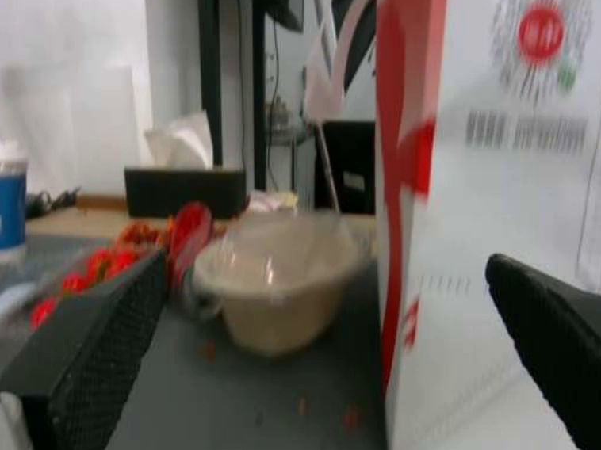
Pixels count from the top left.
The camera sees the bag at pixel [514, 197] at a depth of 18.0 centimetres.
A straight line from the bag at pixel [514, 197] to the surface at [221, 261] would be 26.9 centimetres long.
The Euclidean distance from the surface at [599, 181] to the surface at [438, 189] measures 6.9 centimetres.
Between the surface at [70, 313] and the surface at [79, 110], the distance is 88.5 centimetres.
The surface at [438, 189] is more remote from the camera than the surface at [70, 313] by 9.8 centimetres.
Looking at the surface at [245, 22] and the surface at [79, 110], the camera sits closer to the surface at [79, 110].
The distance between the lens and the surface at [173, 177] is 75.6 centimetres.
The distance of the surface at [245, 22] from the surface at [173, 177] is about 63.7 centimetres.
